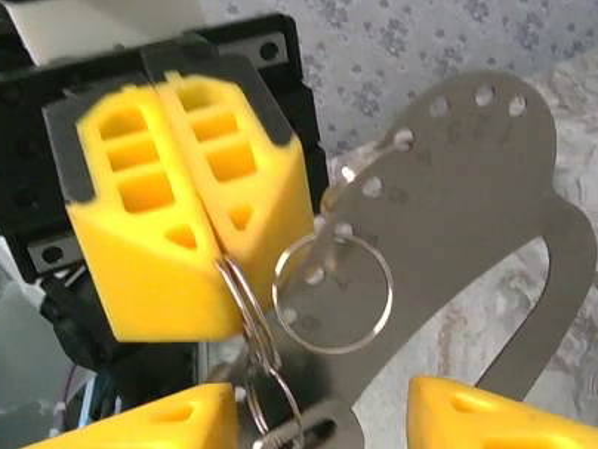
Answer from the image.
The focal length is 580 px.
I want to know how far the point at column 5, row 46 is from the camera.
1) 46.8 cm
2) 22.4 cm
2)
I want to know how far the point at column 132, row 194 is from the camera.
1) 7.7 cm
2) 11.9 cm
2)
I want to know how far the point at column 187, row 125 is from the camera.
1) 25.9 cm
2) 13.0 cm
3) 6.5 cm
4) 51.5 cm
2)
